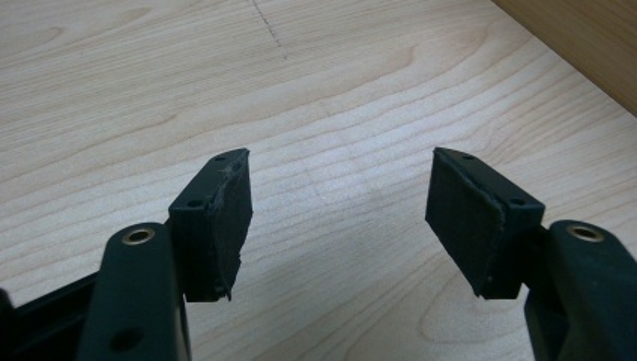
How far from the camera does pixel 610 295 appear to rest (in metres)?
0.053

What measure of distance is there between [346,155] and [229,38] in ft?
0.339

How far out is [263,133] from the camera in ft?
0.500

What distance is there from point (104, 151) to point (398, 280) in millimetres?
138

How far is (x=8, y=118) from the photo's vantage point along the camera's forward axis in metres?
0.155

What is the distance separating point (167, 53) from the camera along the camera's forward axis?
18.0 cm

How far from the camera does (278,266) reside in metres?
0.121

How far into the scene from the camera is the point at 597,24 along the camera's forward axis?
0.160m

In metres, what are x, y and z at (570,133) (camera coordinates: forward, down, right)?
(0.155, -0.023, 0.120)

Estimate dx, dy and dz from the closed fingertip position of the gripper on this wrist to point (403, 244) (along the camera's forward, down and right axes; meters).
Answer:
(0.015, 0.023, 0.023)

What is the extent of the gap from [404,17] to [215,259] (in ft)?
0.613

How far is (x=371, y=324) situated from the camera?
112mm

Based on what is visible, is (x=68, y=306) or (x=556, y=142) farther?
(x=556, y=142)

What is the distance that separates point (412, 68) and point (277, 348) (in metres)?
0.149

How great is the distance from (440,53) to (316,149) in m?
0.096

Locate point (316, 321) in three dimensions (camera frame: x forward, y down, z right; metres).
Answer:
(0.112, 0.048, -0.001)

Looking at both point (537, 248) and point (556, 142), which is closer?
point (537, 248)

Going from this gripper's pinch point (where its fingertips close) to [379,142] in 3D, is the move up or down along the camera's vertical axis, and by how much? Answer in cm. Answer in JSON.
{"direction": "up", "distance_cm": 2.0}

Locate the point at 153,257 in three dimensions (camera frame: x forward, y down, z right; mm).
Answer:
(63, 15, -32)

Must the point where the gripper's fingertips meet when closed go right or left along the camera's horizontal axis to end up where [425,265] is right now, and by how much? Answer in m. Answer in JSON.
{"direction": "right", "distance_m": 0.030}

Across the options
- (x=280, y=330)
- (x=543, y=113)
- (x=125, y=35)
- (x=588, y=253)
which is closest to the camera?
(x=588, y=253)

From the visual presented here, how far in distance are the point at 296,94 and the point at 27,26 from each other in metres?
0.167

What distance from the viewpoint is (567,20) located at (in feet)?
0.563

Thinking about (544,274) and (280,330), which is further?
(280,330)

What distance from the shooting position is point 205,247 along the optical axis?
0.074 metres

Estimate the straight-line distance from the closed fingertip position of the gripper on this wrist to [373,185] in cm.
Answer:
3.1

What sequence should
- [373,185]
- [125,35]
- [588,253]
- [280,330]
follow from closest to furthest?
[588,253]
[280,330]
[373,185]
[125,35]
